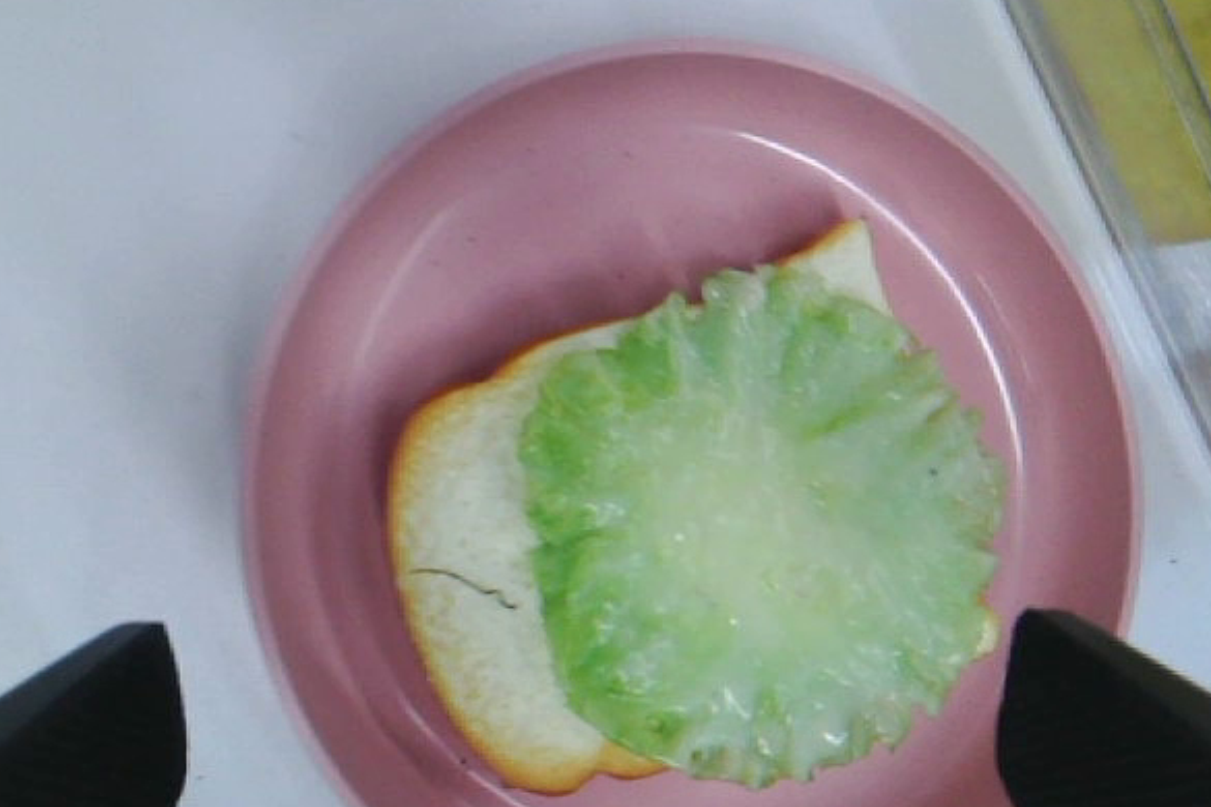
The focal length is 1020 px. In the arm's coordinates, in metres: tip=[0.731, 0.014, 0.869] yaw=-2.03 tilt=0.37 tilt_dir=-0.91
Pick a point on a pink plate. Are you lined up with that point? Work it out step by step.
Pink plate: pixel (584, 187)
Spot straight below the gripper: (501, 546)
Offset right in the image ≈ 0.021 m
Offset up in the image ≈ 0.084 m
Image right, in the arm's axes = (cos(yaw), sin(yaw)) = (cos(-2.03), sin(-2.03)) = (-0.443, -0.896)
Image up, in the arm's axes = (-sin(yaw), cos(yaw)) = (0.896, -0.443)
Move = offset right × image right + offset up × image up = 0.021 × (-0.443, -0.896) + 0.084 × (0.896, -0.443) = (0.066, -0.056) m
New position = tip + move = (0.731, 0.014) + (0.066, -0.056) = (0.797, -0.042) m
Distance to move = √(0.066² + (-0.056)²) = 0.087 m
Lined up (within 0.02 m)? 0.087 ≥ 0.02, so no
